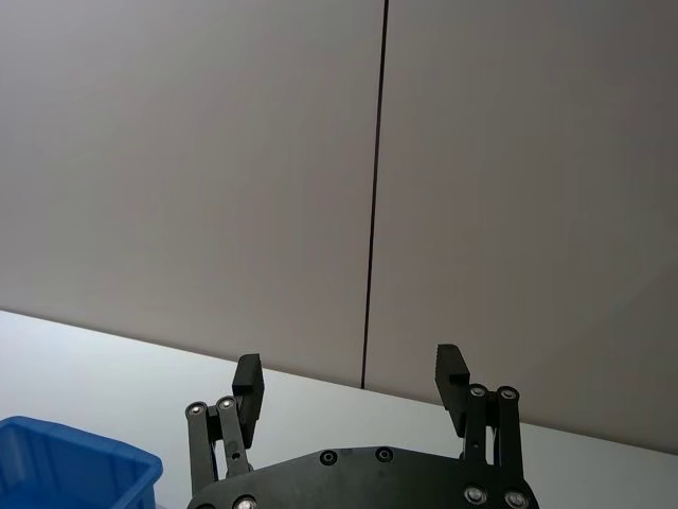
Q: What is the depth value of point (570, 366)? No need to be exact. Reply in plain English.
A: Maybe 48 cm.
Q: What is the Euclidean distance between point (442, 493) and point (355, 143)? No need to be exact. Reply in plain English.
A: ~43 cm
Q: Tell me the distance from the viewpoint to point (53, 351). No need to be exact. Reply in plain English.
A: I'd say 63 cm.
